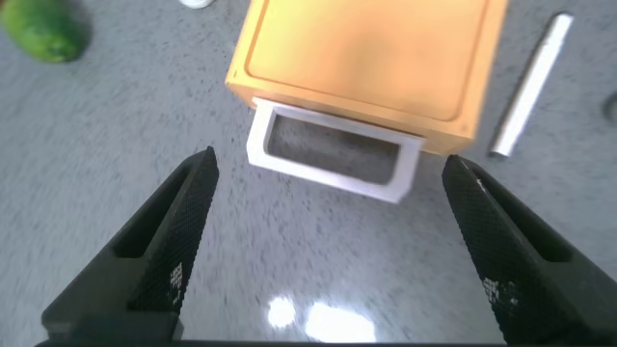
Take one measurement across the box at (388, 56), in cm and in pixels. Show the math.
Physical size ≈ 19.3 cm
Opposite edges: (244, 21), (487, 80)
Size in pixels = √((487 - 244)² + (80 - 21)²) = 250 px
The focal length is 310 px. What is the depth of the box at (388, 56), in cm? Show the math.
Distance = focal length · physical size / size in pixels = 310 · 19.3 / 250 = 23.9 cm
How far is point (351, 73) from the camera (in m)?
0.241
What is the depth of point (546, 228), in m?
0.083
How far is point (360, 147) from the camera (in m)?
0.309
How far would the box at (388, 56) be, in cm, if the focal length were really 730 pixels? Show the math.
Distance = focal length · physical size / size in pixels = 730 · 19.3 / 250 = 56.4 cm
